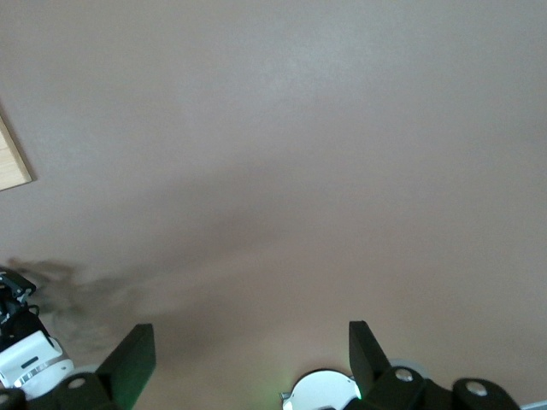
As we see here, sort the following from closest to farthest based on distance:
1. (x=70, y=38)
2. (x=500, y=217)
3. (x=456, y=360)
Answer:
(x=70, y=38) < (x=500, y=217) < (x=456, y=360)

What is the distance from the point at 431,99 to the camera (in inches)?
22.28

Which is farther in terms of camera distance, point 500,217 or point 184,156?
point 500,217

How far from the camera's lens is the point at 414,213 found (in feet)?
2.037

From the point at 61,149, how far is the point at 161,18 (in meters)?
0.284

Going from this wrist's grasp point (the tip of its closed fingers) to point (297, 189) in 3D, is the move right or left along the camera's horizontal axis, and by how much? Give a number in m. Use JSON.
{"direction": "right", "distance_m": 0.050}

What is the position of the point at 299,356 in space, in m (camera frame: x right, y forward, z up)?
(0.051, 0.703, -0.321)

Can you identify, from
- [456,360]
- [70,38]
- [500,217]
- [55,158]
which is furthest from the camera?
[456,360]

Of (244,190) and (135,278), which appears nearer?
(244,190)

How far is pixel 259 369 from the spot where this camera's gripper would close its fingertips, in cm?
61.9

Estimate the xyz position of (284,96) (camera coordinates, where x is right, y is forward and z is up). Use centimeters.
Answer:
(1.5, 56.0, 18.7)

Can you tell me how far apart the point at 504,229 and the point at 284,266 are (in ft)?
1.419

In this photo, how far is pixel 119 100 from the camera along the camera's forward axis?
0.555 metres

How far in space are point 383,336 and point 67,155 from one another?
0.705 meters

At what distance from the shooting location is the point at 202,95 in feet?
1.825

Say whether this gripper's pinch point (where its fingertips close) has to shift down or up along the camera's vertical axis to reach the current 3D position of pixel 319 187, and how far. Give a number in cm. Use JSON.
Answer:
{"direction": "up", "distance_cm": 9.4}

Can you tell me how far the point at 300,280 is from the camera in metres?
0.654

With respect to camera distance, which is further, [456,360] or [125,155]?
[456,360]

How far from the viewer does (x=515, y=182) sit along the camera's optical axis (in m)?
0.609

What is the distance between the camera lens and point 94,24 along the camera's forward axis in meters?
0.523

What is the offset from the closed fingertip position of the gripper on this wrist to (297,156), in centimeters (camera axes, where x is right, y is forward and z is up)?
(5.0, 42.5, 14.8)

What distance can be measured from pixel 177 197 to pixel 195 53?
24.8 cm

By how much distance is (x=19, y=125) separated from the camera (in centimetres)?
56.1

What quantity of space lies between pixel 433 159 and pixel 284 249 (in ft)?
1.050

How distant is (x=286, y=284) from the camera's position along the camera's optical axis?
65.6 centimetres

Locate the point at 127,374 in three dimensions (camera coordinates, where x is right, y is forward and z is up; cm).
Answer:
(-5.5, 12.1, -6.2)

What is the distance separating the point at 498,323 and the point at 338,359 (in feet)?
1.131
